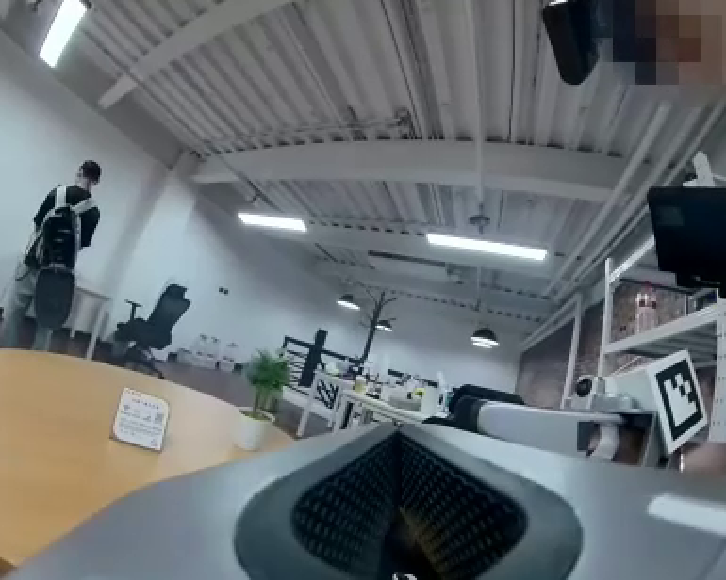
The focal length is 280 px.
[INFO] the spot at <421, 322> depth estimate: 5.00 m
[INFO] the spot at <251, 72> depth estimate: 2.09 m
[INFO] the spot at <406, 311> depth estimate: 5.06 m
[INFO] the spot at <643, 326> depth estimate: 1.04 m
